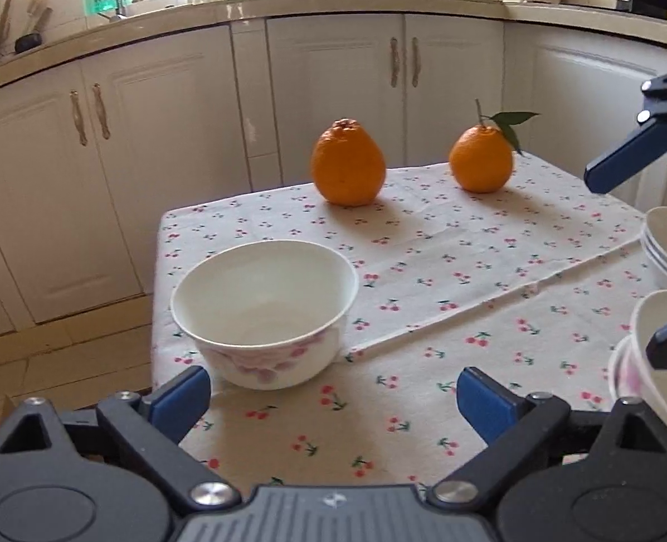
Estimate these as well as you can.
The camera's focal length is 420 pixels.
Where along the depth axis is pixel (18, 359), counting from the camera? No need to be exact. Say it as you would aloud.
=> One thousand twenty-five millimetres
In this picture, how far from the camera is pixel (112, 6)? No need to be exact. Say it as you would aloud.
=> One thousand millimetres
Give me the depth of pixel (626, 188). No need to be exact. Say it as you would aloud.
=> Eight hundred fifty-three millimetres
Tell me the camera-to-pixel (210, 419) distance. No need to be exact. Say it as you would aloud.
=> Two hundred twenty-one millimetres
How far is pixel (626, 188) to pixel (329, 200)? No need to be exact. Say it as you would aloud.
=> Eight hundred sixty-six millimetres
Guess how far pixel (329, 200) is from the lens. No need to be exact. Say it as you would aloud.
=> Four hundred forty-three millimetres
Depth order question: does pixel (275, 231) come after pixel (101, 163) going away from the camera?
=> No
